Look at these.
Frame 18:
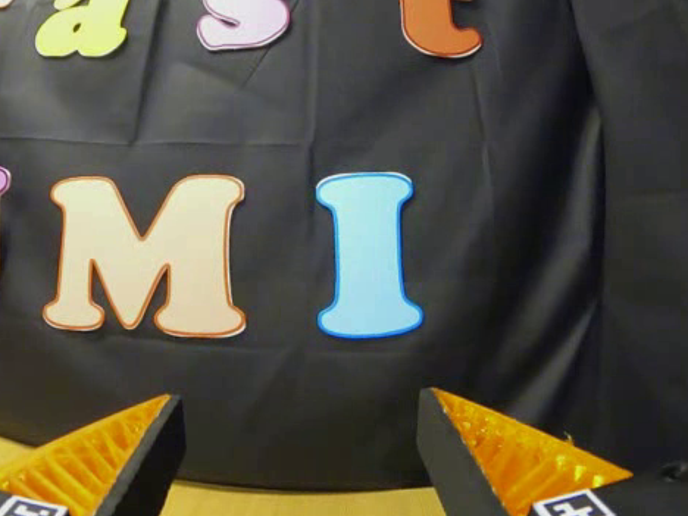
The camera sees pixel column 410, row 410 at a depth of 77 centimeters.
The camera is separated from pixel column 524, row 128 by 85 centimeters.
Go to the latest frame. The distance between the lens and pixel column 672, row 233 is 71 centimeters.
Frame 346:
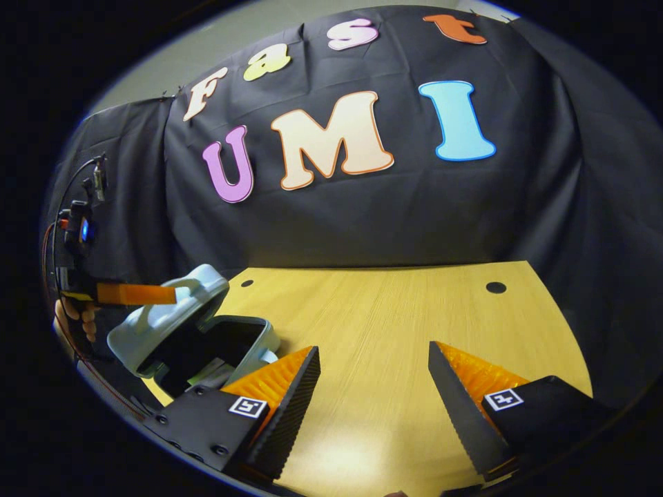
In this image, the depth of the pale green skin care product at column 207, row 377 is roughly 38 centimeters.
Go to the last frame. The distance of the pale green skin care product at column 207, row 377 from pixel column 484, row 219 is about 88 centimeters.
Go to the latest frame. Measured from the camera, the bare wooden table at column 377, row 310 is 51 centimeters away.
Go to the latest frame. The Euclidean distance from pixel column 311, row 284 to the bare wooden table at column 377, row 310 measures 27 centimeters.
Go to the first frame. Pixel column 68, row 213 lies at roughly 73 centimeters from the camera.
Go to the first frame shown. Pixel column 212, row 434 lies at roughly 74 centimeters from the camera.
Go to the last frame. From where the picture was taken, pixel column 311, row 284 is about 72 centimeters away.
